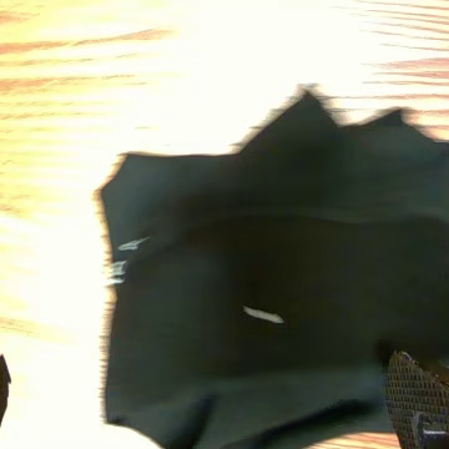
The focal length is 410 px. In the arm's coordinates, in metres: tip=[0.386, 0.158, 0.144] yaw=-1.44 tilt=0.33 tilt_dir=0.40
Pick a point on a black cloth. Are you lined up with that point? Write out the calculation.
Black cloth: pixel (303, 260)
Where the gripper would land: (219, 257)
Gap right in the picture: about 0.046 m
Gap up in the picture: about 0.000 m
Picture right, in the arm's axes = (cos(yaw), sin(yaw)) = (cos(-1.44), sin(-1.44)) = (0.130, -0.991)
Picture up, in the arm's axes = (-sin(yaw), cos(yaw)) = (0.991, 0.130)
Move = gap right * picture right + gap up * picture up = 0.046 * (0.130, -0.991) + 0.000 * (0.991, 0.130) = (0.006, -0.046) m
Target = tip + move = (0.386, 0.158) + (0.006, -0.046) = (0.392, 0.112) m
Length of the move = sqrt(0.006^2 + (-0.046)^2) = 0.046 m
Lined up (within 0.02 m)? 0.046 >= 0.02, so no
